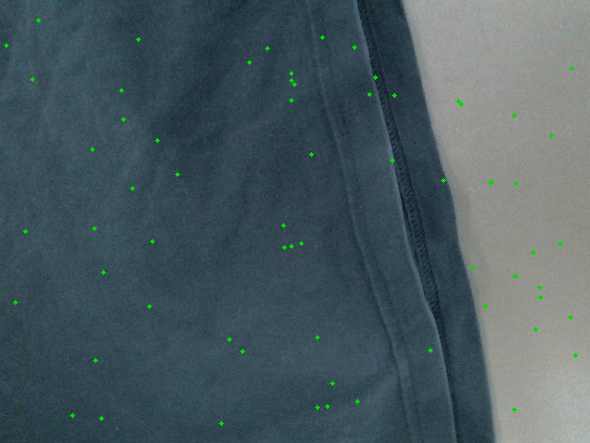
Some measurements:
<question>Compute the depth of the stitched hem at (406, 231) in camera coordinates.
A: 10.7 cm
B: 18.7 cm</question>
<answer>B: 18.7 cm</answer>
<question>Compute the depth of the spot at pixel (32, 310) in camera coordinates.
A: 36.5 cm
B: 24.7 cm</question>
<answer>B: 24.7 cm</answer>
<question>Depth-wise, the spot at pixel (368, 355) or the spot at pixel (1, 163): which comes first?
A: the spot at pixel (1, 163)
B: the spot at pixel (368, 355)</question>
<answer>B: the spot at pixel (368, 355)</answer>
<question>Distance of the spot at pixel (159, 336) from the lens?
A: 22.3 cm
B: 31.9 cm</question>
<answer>A: 22.3 cm</answer>
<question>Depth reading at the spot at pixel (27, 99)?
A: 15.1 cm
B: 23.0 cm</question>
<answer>B: 23.0 cm</answer>
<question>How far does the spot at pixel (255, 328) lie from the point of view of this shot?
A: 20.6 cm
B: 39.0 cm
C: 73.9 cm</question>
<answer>A: 20.6 cm</answer>
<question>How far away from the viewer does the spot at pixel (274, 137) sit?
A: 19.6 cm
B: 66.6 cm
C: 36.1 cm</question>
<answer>A: 19.6 cm</answer>
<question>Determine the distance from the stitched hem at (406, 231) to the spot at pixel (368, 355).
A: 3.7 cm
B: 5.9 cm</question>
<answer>B: 5.9 cm</answer>
